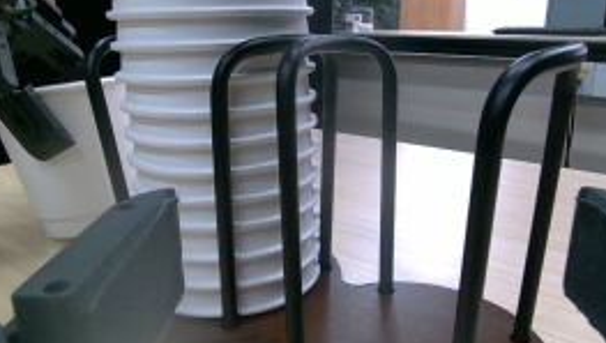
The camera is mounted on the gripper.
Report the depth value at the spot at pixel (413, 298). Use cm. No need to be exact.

That's 23 centimeters.

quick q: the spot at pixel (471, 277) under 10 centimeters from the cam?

no

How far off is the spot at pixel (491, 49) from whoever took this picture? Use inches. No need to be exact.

Roughly 43 inches from the viewpoint.

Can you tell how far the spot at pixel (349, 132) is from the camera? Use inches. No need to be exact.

Somewhere near 71 inches.

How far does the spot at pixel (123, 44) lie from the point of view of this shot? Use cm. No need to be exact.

20 centimeters from the camera.

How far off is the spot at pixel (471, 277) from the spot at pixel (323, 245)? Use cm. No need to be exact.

Around 13 centimeters, point to point.

